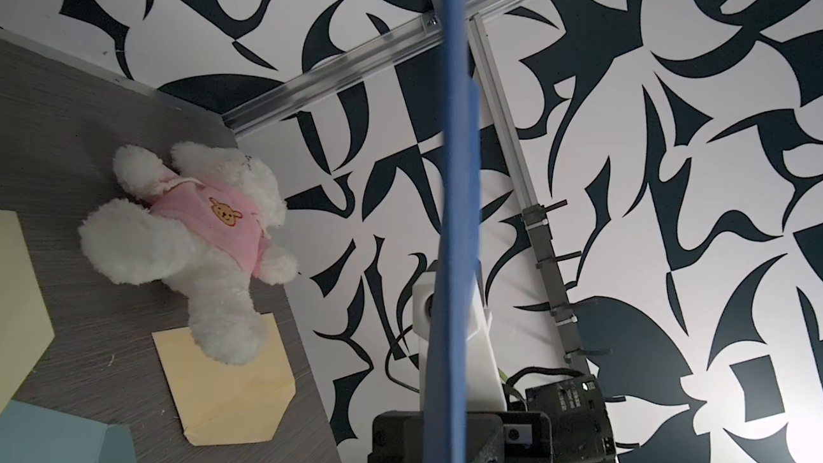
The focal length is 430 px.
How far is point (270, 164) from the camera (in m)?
0.80
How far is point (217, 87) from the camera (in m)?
0.68
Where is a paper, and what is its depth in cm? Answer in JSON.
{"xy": [231, 402], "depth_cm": 54.8}
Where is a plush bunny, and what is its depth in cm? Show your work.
Location: (197, 242)
Edges: (114, 199), (283, 282)
Span in pixels = sqrt((283 - 114)^2 + (282 - 199)^2) = 188 px
Actual span: about 21.5 cm
Distance from the camera = focal length * actual span / span in pixels = 430 * 21.5 / 188 = 49.2 cm
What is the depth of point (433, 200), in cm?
75.5
